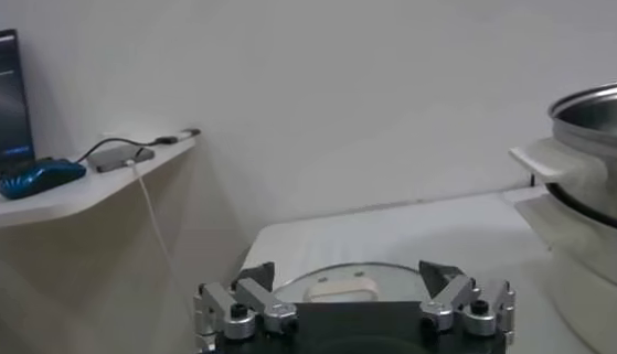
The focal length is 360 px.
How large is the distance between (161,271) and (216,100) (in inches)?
16.95

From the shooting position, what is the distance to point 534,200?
357 millimetres

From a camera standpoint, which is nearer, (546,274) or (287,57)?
(546,274)

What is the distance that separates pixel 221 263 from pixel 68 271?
38.0 centimetres

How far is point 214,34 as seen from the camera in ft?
2.225

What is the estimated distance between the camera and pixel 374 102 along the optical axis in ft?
2.224

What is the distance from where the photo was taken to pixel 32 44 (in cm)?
73.4

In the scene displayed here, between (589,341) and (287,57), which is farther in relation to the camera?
(287,57)

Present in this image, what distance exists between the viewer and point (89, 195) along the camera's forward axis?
452mm

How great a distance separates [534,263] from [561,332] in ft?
0.423

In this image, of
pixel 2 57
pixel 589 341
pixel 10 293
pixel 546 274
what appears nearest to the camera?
pixel 589 341

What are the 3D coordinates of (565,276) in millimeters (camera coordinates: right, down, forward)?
(263, 101, 351)

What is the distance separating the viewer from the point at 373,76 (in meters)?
0.663

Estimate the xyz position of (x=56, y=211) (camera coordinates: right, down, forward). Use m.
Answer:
(-0.286, 0.039, 0.425)

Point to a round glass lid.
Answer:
(332, 291)

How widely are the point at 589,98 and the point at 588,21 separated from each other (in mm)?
302

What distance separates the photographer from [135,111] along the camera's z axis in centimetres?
75.0

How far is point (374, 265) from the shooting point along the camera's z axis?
1.795 ft
